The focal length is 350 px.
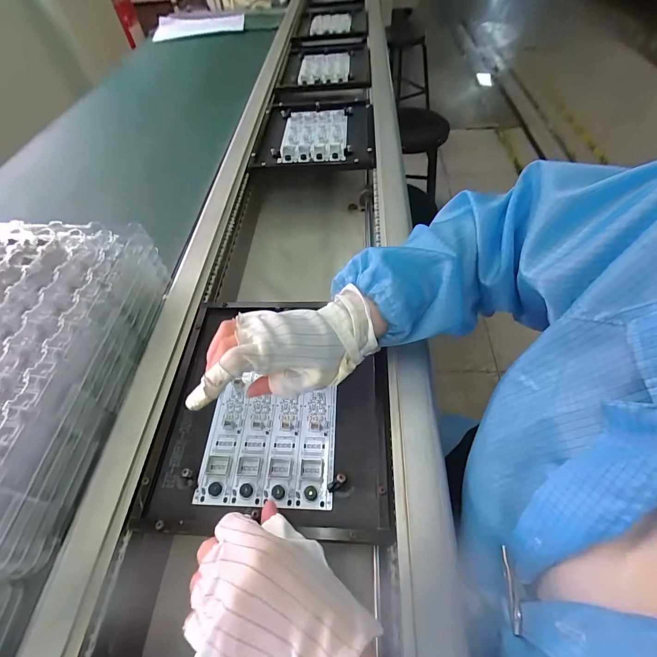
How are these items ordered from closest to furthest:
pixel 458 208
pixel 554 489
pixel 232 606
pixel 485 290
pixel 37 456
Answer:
pixel 232 606 → pixel 554 489 → pixel 37 456 → pixel 485 290 → pixel 458 208

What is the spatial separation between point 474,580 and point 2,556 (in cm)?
37.3

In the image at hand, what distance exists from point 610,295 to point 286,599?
0.278 m

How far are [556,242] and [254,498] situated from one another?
340 millimetres

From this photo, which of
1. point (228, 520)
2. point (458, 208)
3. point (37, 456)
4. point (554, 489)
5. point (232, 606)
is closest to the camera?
point (232, 606)

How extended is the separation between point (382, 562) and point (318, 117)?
0.828m

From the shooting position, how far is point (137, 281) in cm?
41.3

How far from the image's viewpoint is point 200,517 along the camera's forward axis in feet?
1.044

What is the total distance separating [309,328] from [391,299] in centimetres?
7.9

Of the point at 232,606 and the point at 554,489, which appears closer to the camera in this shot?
the point at 232,606

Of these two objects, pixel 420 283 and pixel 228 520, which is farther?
pixel 420 283

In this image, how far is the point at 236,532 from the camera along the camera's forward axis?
24.0cm

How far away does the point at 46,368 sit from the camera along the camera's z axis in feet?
1.040

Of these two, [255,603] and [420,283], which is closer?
[255,603]

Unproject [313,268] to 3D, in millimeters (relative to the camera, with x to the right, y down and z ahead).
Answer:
(-29, -119, 695)

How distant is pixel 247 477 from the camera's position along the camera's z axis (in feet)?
1.097

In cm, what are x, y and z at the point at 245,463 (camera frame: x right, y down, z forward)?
(-8.2, 13.2, 34.3)

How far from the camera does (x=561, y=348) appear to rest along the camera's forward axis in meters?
0.255

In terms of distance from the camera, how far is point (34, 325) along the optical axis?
1.140 feet

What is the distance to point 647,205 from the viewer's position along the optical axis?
0.731 feet

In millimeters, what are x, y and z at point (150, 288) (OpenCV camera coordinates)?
(-221, -50, 433)

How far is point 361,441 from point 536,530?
15.9 cm

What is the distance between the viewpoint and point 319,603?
216 mm
